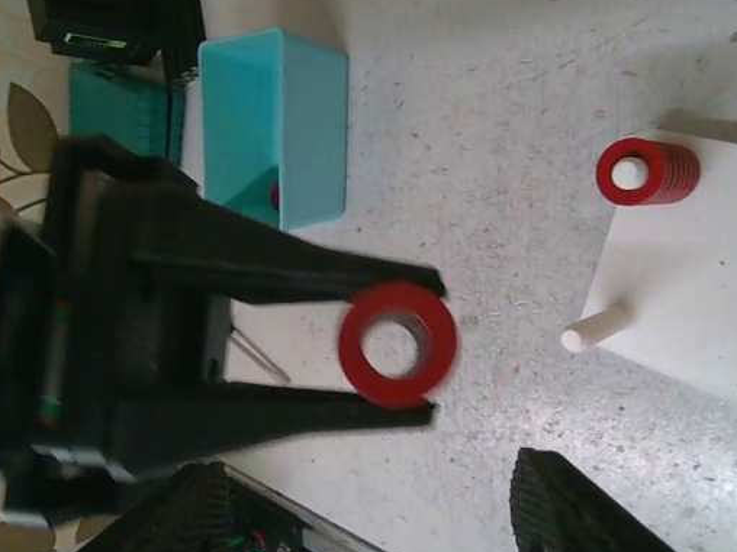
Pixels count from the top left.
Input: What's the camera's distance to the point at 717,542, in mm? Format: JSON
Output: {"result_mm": 306}
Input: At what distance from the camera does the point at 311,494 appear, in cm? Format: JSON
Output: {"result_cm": 55}
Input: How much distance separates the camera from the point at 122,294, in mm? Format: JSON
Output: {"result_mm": 140}
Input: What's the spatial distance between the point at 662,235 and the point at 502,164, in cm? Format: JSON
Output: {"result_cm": 11}
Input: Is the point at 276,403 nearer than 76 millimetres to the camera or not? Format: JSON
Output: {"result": false}
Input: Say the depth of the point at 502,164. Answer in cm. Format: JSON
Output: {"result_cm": 36}
